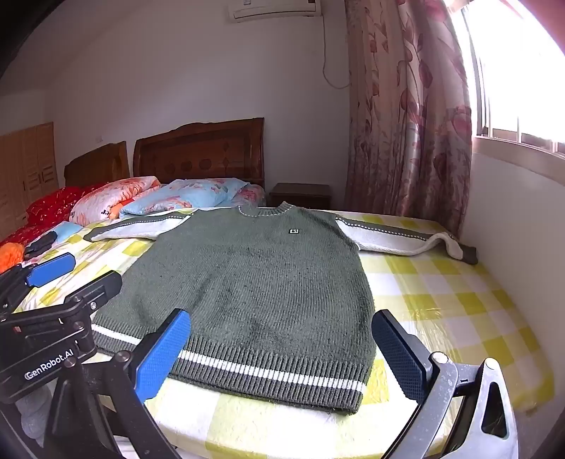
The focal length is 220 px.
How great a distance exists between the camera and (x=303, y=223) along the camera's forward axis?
49.9cm

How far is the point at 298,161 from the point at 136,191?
53.06 inches

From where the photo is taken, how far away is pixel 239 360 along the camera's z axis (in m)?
0.195

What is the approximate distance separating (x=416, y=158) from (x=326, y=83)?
1465mm

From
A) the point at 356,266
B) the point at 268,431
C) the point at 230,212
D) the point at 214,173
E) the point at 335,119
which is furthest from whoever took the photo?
the point at 214,173

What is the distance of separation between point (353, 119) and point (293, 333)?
1.633 m

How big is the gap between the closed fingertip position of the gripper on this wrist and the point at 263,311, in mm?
143

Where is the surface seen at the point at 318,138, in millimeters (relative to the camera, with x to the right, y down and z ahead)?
(328, -927, 1691)

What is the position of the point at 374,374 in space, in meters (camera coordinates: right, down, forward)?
(0.096, 0.132, 0.180)

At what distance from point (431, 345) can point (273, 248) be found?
30.7 cm

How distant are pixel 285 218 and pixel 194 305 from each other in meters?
0.322

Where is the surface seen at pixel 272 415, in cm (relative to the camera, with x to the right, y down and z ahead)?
(-0.7, 15.1, 14.9)

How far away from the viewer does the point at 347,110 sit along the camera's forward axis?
1522 mm

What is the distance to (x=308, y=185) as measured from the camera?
1.852 meters

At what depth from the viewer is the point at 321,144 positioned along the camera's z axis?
1.710m

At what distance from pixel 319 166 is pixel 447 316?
1.767m

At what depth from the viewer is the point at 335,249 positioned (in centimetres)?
38.8

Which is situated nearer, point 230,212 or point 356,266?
point 356,266

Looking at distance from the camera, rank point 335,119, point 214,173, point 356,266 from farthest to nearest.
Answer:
point 214,173 > point 335,119 > point 356,266

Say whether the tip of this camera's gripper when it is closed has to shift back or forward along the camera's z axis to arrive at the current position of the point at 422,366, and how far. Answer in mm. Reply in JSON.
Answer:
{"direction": "back", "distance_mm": 72}

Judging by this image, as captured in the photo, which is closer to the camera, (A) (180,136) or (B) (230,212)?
(B) (230,212)

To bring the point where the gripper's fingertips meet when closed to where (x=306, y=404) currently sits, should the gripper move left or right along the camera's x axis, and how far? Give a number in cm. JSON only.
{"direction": "right", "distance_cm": 2.2}

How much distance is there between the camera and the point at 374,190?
1.011 meters

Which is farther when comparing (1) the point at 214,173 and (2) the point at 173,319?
(1) the point at 214,173

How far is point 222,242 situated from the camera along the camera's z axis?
42.4 centimetres

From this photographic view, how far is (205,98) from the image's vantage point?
1638mm

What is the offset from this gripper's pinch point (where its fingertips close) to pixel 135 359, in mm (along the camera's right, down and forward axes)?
(-54, 5, -71)
